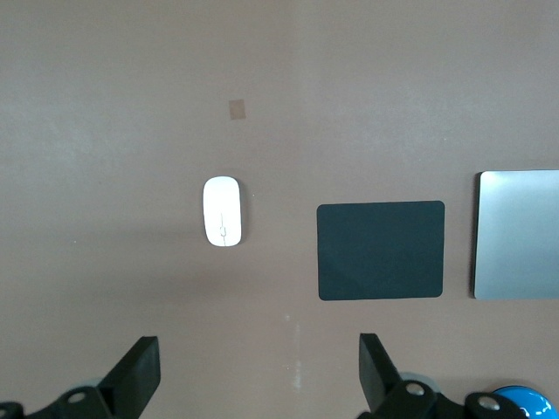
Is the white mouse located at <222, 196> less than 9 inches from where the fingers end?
No.
